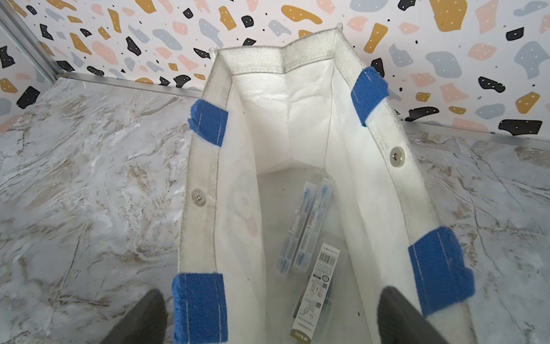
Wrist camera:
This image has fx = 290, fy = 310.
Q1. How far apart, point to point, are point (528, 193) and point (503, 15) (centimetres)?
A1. 23.7

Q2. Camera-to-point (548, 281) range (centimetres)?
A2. 36.6

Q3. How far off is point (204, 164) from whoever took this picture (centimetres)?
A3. 23.8

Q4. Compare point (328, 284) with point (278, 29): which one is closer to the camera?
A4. point (328, 284)

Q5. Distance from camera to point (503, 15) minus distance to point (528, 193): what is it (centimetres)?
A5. -6.6

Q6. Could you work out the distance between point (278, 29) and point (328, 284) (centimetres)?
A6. 37.2

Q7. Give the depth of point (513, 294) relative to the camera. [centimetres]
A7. 36.3

